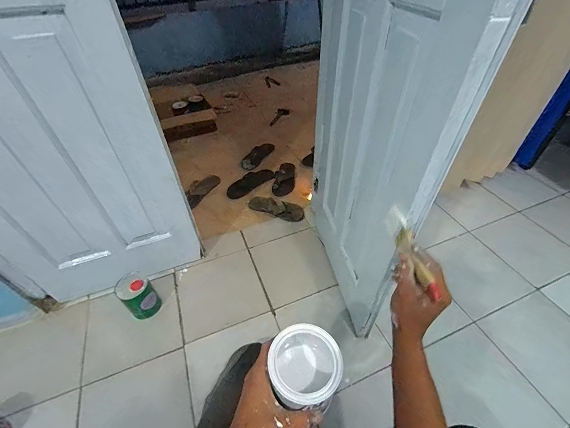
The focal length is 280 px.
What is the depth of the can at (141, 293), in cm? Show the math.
Opposite edges: (122, 277), (155, 314)
Actual size ≈ 16.7 cm
Size in pixels = √((155 - 122)² + (314 - 277)²) = 50 px
Distance = focal length × actual size / size in pixels = 280 × 16.7 / 50 = 93.5 cm
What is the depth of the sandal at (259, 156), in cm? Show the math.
Opposite edges: (243, 169), (270, 143)
Actual size ≈ 22.6 cm
Size in pixels = √((270 - 243)² + (169 - 143)²) = 37 px
Distance = focal length × actual size / size in pixels = 280 × 22.6 / 37 = 171.0 cm
